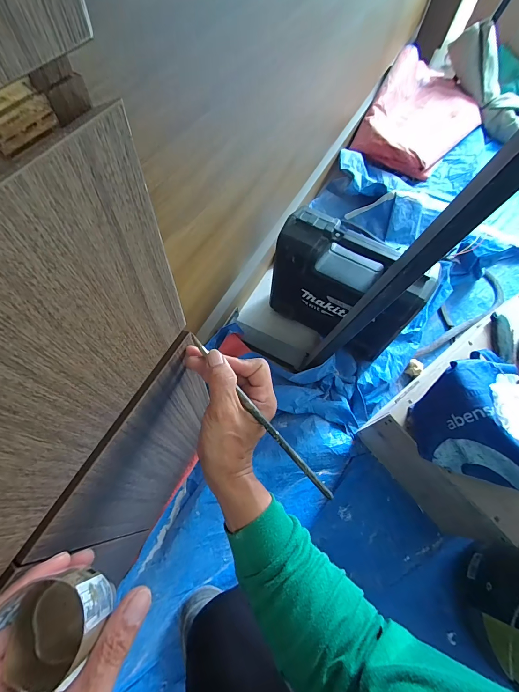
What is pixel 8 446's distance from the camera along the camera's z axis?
17.0 cm

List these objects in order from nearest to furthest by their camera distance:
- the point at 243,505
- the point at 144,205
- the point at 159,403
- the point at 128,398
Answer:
1. the point at 144,205
2. the point at 128,398
3. the point at 243,505
4. the point at 159,403

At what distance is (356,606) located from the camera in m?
0.300

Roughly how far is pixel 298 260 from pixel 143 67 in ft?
1.437

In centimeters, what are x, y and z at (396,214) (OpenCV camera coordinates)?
(44.0, -42.5, 100.5)

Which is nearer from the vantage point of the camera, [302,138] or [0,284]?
[0,284]

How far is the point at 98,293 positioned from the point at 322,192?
1102 millimetres

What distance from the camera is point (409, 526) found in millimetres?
682

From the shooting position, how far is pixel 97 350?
0.669 ft

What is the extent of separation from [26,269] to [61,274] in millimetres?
18

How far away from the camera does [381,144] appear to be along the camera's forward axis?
113.6 centimetres

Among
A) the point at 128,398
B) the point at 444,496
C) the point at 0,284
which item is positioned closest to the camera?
the point at 0,284

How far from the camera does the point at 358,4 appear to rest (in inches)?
25.11

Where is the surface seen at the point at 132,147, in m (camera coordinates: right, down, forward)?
(-0.064, -0.100, 0.156)

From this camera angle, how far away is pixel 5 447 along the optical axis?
0.169 m

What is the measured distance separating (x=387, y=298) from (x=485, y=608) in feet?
1.996

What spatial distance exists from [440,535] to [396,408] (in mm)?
325

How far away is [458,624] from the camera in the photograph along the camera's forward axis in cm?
60.5

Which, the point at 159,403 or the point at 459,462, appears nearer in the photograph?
the point at 159,403

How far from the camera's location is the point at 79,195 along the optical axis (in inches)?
5.58

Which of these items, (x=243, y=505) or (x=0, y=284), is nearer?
(x=0, y=284)

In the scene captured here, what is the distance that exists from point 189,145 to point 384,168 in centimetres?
104.6

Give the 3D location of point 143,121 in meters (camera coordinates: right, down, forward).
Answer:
(-0.112, -0.217, 0.301)
